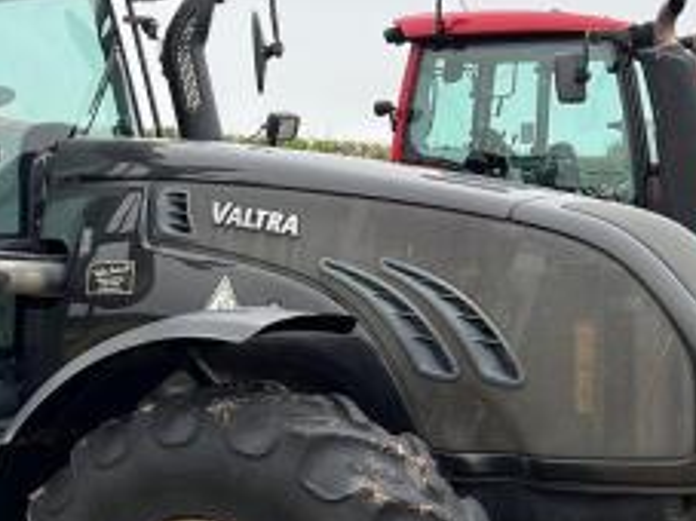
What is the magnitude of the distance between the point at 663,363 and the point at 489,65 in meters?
5.17

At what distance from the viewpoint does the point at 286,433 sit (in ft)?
9.99

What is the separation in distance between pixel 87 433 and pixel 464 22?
5364mm

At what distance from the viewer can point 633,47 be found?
779 centimetres

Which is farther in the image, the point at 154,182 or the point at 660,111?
the point at 660,111

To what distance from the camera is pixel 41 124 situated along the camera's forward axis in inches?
164

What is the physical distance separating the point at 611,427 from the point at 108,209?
1.36 metres

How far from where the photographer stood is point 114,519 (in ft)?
10.4

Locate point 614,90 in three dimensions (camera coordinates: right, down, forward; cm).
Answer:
(129, -82, 798)

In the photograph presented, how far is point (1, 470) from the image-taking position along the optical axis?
3485mm

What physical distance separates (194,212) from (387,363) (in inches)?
26.1

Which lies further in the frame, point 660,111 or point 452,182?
point 660,111

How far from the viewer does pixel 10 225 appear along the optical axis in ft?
13.1

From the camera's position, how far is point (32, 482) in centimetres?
360

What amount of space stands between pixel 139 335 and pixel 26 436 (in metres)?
0.43

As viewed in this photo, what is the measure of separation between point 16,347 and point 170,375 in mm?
727

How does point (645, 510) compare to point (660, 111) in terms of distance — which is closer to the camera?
point (645, 510)

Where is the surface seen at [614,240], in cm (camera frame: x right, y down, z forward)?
(56, -4, 344)

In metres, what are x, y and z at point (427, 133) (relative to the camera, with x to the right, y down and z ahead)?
(0.41, -0.68, 8.55)

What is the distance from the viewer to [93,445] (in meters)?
3.24

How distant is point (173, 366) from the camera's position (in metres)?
3.46
